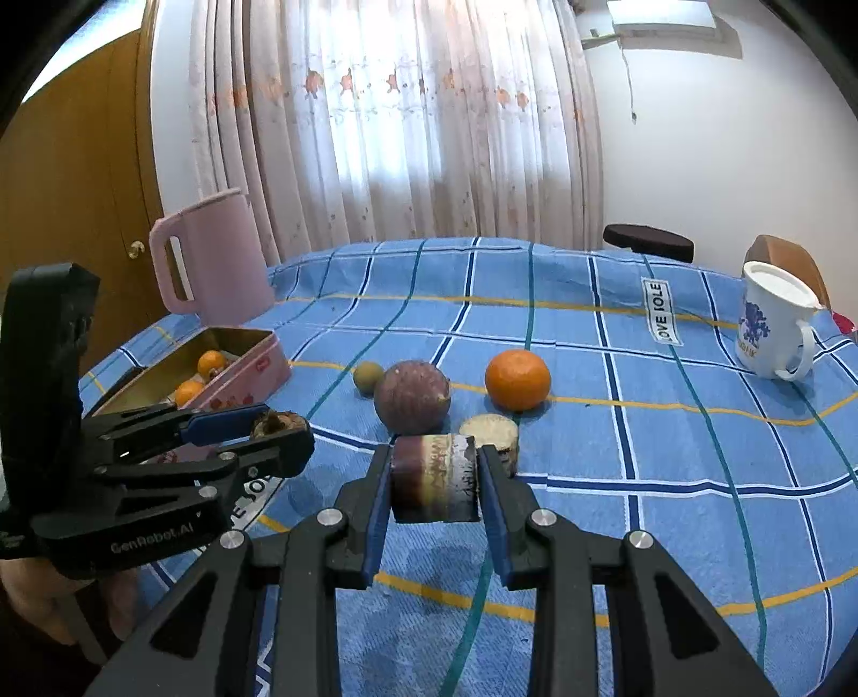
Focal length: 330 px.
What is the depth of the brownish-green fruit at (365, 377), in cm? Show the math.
Physical size ~ 2.7 cm
Edge pixels: (358, 391), (374, 362)
Size in the image = sqrt((374 - 358)**2 + (391 - 362)**2) = 33 px
Depth = focal length * physical size / size in the image = 330 * 2.7 / 33 = 27.0 cm
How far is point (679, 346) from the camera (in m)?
0.270
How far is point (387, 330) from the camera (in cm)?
36.0
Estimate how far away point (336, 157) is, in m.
0.964
